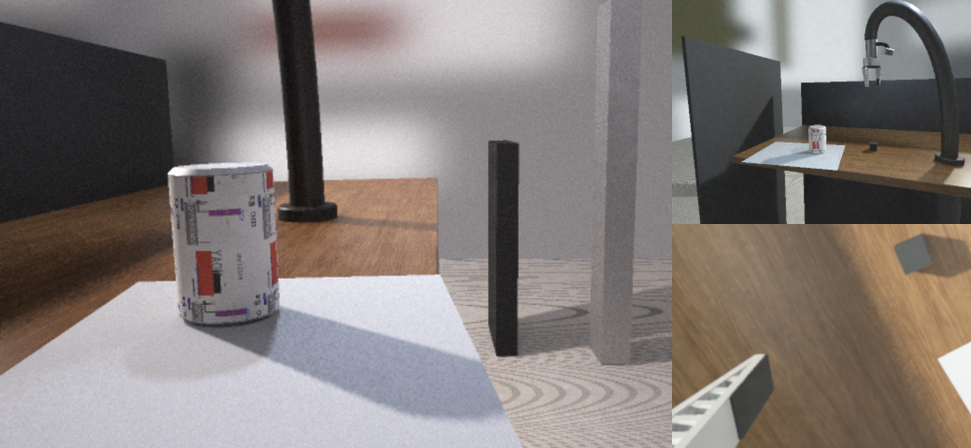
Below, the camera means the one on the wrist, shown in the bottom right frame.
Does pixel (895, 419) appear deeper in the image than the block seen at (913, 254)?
yes

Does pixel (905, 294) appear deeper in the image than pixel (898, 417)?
no

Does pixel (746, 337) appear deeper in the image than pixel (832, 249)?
yes

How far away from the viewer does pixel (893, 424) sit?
About 18.1 inches from the camera.

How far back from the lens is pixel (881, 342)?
Roughly 16.7 inches.

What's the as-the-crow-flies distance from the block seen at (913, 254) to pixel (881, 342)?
Looks like 4.8 inches.

